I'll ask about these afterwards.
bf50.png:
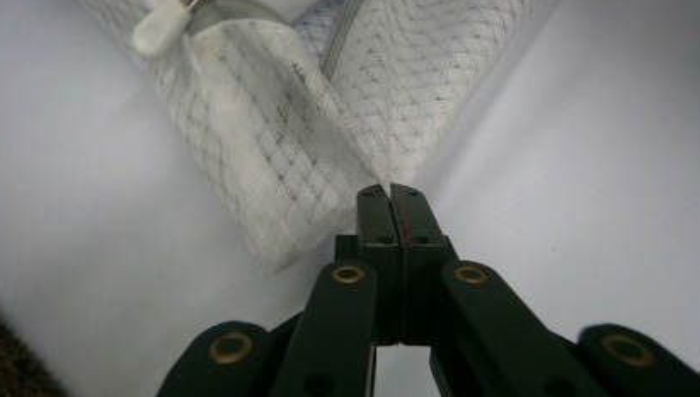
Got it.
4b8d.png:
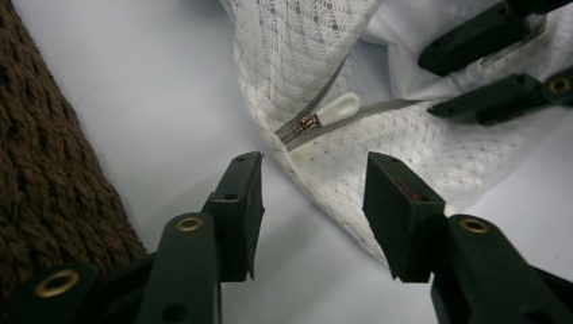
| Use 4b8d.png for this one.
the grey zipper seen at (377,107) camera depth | 15.0 cm |
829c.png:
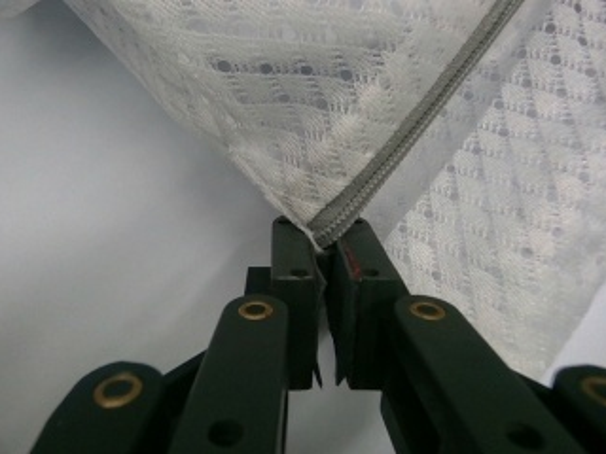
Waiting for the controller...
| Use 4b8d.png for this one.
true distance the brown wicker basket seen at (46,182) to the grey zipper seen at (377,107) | 13.9 cm |
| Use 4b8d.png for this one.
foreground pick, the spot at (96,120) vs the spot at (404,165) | the spot at (404,165) |
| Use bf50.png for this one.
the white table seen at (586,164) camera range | 14.7 cm |
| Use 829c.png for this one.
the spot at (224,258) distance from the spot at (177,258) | 1.3 cm |
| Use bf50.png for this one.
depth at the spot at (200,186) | 13.5 cm |
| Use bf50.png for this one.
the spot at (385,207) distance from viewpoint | 9.3 cm |
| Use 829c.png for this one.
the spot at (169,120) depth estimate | 12.4 cm |
